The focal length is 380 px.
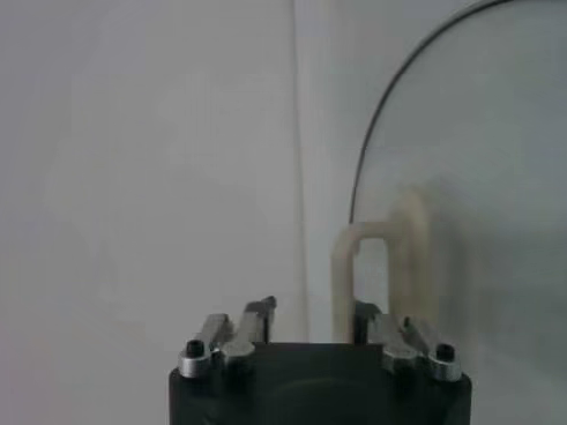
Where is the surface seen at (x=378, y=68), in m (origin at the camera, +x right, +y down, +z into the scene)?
(0.078, -0.118, 0.313)

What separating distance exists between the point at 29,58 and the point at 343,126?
1.239 feet

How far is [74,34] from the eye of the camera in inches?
18.23

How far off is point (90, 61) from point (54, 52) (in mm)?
40

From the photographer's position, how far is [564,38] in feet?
0.53

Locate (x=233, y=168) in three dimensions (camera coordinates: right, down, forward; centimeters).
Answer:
(-6.3, -5.6, 48.8)

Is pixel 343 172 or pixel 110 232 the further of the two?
pixel 110 232

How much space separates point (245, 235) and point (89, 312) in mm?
204

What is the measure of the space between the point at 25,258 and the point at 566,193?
50.9 cm

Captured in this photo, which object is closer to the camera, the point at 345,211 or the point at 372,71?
the point at 372,71

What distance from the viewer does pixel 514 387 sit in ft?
0.63

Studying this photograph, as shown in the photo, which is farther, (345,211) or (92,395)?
(92,395)

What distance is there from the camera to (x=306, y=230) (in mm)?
494

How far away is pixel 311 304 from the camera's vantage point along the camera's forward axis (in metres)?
0.48

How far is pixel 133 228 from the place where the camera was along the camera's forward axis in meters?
0.47

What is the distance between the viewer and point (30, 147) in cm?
44.9

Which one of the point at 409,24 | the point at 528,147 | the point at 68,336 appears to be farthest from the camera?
the point at 68,336

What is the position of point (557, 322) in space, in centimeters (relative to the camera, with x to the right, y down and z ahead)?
(12.5, 5.0, 16.9)

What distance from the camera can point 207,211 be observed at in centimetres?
48.1

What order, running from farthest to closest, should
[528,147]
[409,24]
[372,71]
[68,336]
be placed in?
[68,336] > [372,71] > [409,24] > [528,147]

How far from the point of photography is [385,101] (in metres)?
0.30

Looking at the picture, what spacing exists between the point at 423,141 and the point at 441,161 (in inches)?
0.95

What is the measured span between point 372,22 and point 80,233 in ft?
1.27
